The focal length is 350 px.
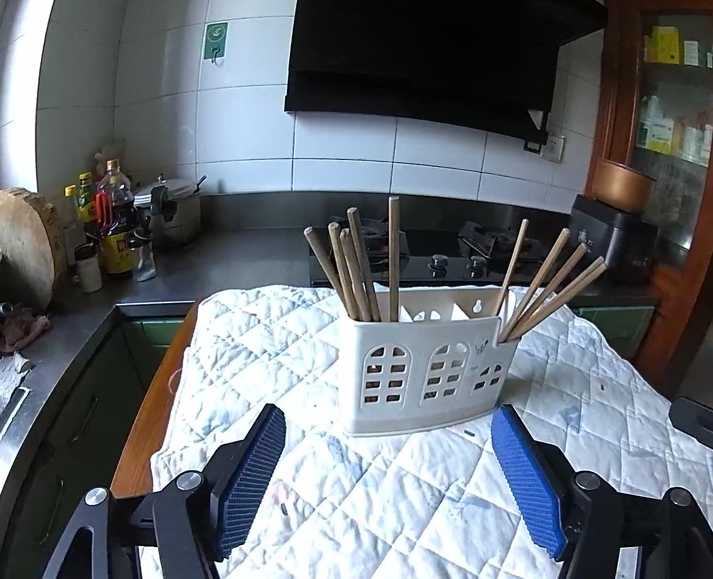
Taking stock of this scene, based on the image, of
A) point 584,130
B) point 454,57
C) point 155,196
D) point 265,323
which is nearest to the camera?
point 265,323

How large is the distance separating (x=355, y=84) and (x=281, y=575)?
1.12 metres

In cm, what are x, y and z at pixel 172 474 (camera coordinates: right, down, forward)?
(-18.5, 17.4, 27.4)

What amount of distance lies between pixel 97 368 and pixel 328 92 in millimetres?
935

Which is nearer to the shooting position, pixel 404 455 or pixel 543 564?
pixel 543 564

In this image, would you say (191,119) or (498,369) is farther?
(191,119)

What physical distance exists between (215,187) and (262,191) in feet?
0.55

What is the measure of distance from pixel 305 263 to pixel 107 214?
0.53m

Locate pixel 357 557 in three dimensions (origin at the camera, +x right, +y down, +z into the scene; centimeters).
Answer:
(-0.4, 21.8, 22.7)

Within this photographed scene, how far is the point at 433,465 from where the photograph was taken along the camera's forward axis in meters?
0.32

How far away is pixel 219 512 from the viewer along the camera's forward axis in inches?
2.42

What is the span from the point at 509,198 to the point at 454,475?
1.17 metres

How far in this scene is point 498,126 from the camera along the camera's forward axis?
1.03 meters

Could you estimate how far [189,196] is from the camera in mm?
907

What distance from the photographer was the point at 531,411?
0.39 m

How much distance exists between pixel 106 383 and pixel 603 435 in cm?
86.1

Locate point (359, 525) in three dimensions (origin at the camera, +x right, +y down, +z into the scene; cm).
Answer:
(-0.2, 20.4, 25.6)

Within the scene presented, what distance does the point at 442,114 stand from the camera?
1.00 meters

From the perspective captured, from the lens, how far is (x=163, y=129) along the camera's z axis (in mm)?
953

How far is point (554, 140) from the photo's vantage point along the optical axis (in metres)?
1.12

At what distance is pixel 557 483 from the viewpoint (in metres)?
0.06

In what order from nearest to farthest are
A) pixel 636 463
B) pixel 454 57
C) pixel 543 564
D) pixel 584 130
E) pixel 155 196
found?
pixel 543 564
pixel 636 463
pixel 155 196
pixel 454 57
pixel 584 130

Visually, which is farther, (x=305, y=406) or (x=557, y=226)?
(x=557, y=226)
